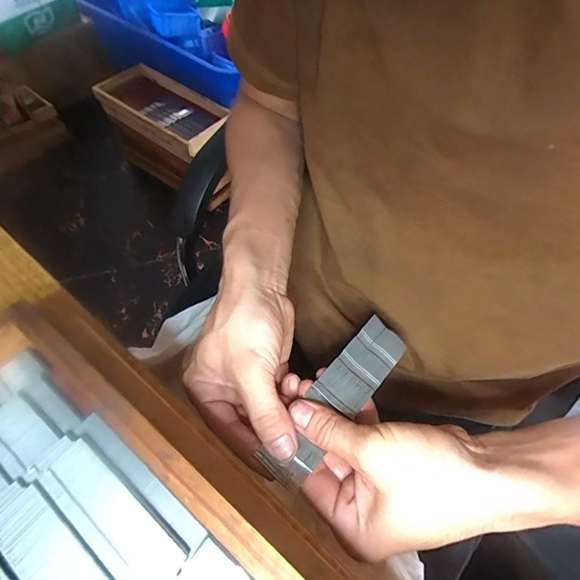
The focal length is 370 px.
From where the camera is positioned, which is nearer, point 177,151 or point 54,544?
point 54,544

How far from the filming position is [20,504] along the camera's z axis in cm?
16.9

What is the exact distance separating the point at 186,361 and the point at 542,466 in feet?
1.150

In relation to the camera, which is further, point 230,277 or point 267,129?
point 267,129

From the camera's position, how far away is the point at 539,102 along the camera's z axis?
18.1 cm

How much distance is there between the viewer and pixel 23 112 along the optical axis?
1376 millimetres

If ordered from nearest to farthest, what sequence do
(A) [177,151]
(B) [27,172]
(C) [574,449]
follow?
(C) [574,449] < (A) [177,151] < (B) [27,172]

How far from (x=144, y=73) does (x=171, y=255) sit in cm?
65.7

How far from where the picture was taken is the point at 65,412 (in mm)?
195

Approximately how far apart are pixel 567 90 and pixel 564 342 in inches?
6.30

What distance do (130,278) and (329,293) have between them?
36.20 inches

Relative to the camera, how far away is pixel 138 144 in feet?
4.152

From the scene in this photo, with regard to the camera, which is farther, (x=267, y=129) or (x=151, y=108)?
(x=151, y=108)

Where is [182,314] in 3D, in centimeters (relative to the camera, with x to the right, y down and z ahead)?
(-13.0, 3.0, 45.0)

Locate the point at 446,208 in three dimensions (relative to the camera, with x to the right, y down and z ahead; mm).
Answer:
(111, -57, 264)

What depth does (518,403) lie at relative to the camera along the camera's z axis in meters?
0.344

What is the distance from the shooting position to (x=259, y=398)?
233mm

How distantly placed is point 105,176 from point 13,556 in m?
1.541

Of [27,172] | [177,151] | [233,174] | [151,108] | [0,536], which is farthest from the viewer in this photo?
[27,172]

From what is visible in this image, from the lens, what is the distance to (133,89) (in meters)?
1.256

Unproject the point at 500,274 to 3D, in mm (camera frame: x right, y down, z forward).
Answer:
(153, -11, 272)

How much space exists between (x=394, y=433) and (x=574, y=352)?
5.52 inches

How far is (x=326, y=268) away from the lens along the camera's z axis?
410 mm
